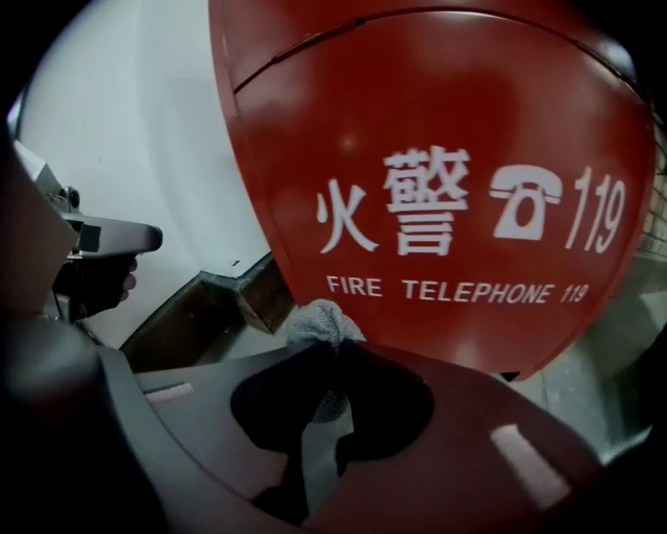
### Quick one: the spot at pixel (335, 340) or the spot at pixel (365, 175), which is farther out from the camera?
spot at pixel (335, 340)

### How far back from the lens is the grey cloth seen at (323, 325) in inches? Leave out the unit.
4.0

### what is distance of the spot at pixel (469, 215) to the camera
Measure in inches. Leave out the unit.
2.5

### What distance separates the spot at pixel (350, 126) from the camera in inches? Leave out the unit.
2.5

### The spot at pixel (454, 325): less than 9.7in from camera? Reply YES or NO.
YES

### I'm wondering how far the grey cloth seen at (323, 325) is from the spot at pixel (365, 175). Measure in inches. Leave out the unit.
3.8

### Along the viewing direction, how far away is the spot at pixel (452, 252) in inches? Leave out the unit.
3.1

### what depth is the spot at pixel (243, 139) at
Measure in inches. Leave out the unit.
3.3

